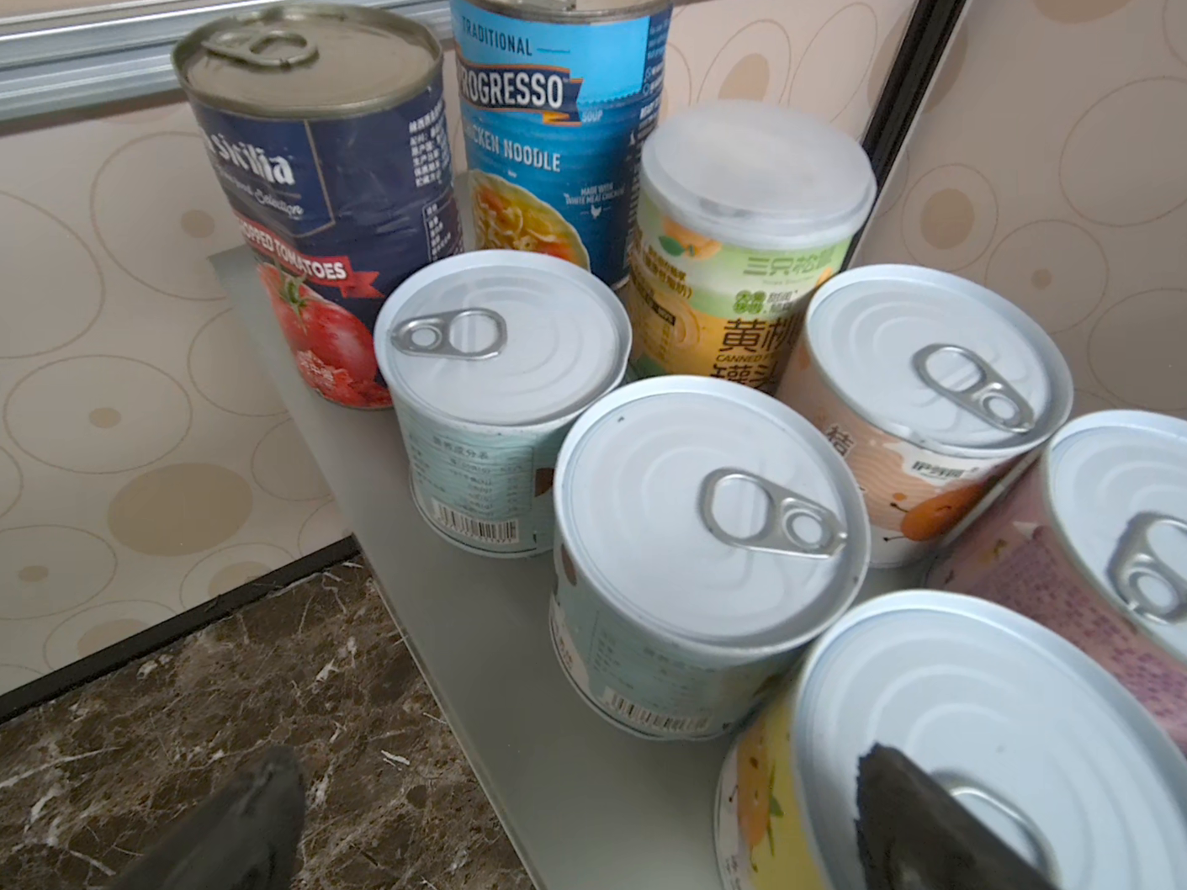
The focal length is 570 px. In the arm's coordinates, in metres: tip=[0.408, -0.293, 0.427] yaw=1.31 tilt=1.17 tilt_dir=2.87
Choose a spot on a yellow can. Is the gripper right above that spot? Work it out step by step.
Yellow can: at (1004, 785)
Where the gripper would land: (566, 850)
Gap right in the picture: about 0.077 m
Gap up in the picture: about 0.001 m
Picture right, in the arm's axes = (cos(yaw), sin(yaw)) = (cos(1.31), sin(1.31)) = (0.258, 0.966)
Picture up, in the arm's axes = (-sin(yaw), cos(yaw)) = (-0.966, 0.258)
Move = gap right * picture right + gap up * picture up = 0.077 * (0.258, 0.966) + 0.001 * (-0.966, 0.258) = (0.019, 0.075) m
Goal = tip + move = (0.408, -0.293) + (0.019, 0.075) = (0.427, -0.218) m
Length of the move = sqrt(0.019^2 + 0.075^2) = 0.077 m
Lined up (within 0.02 m)? 0.077 >= 0.02, so no
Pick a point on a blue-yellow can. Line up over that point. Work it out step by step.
Blue-yellow can: at (559, 112)
Where the gripper would land: (566, 850)
Gap right in the picture: about -0.006 m
Gap up in the picture: about 0.200 m
Picture right, in the arm's axes = (cos(yaw), sin(yaw)) = (cos(1.31), sin(1.31)) = (0.258, 0.966)
Picture up, in the arm's axes = (-sin(yaw), cos(yaw)) = (-0.966, 0.258)
Move = gap right * picture right + gap up * picture up = -0.006 * (0.258, 0.966) + 0.200 * (-0.966, 0.258) = (-0.195, 0.046) m
Goal = tip + move = (0.408, -0.293) + (-0.195, 0.046) = (0.213, -0.247) m
Length of the move = sqrt((-0.195)^2 + 0.046^2) = 0.200 m
Lined up already (within 0.02 m)? 0.200 >= 0.02, so no
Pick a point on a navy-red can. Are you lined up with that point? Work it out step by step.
Navy-red can: at (320, 198)
Where the gripper would land: (566, 850)
Gap right in the picture: about -0.072 m
Gap up in the picture: about 0.136 m
Picture right, in the arm's axes = (cos(yaw), sin(yaw)) = (cos(1.31), sin(1.31)) = (0.258, 0.966)
Picture up, in the arm's axes = (-sin(yaw), cos(yaw)) = (-0.966, 0.258)
Move = gap right * picture right + gap up * picture up = -0.072 * (0.258, 0.966) + 0.136 * (-0.966, 0.258) = (-0.150, -0.034) m
Goal = tip + move = (0.408, -0.293) + (-0.150, -0.034) = (0.258, -0.327) m
Length of the move = sqrt((-0.150)^2 + (-0.034)^2) = 0.154 m
Lined up (within 0.02 m)? 0.154 >= 0.02, so no
